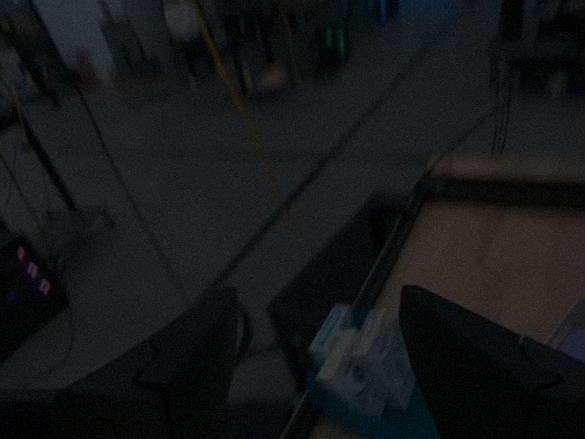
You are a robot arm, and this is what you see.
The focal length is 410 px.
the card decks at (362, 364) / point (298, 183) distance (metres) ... 2.42
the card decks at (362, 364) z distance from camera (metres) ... 0.43
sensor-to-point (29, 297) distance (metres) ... 2.08
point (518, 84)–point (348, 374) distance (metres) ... 0.96
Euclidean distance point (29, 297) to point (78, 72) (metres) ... 4.40
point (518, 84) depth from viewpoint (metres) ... 1.07
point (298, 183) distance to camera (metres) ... 2.82
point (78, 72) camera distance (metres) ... 5.45
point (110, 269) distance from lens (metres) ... 2.42
